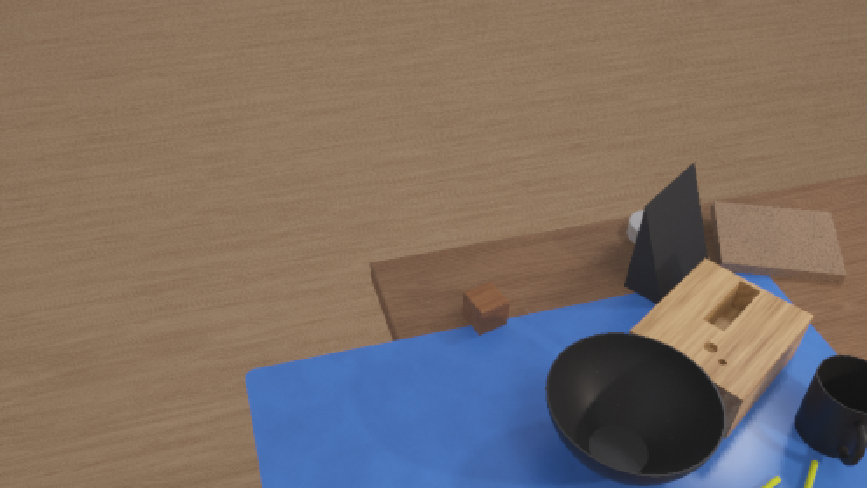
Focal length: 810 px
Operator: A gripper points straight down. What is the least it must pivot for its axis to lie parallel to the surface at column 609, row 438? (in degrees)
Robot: 90
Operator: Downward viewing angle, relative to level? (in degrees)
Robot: 42
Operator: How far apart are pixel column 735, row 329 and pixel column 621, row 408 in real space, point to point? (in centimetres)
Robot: 15.9
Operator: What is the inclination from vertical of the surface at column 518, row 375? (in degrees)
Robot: 90
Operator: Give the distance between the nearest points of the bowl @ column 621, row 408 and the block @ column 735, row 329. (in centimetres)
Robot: 1.2
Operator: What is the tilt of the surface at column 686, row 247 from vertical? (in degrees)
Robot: 23
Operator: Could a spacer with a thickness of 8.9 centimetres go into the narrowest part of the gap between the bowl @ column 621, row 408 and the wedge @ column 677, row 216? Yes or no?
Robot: Yes.
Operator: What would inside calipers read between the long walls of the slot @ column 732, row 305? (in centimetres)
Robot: 2.6
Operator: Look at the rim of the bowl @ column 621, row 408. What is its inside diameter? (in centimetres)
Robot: 17.2
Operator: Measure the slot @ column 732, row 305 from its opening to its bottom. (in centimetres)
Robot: 4.4
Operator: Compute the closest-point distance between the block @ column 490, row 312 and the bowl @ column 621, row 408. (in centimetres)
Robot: 12.8
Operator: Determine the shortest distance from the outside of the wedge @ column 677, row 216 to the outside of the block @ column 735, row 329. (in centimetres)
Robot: 1.7
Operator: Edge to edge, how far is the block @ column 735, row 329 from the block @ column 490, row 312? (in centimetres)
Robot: 14.3
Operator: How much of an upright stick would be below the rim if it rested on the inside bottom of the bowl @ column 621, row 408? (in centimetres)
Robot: 8.8
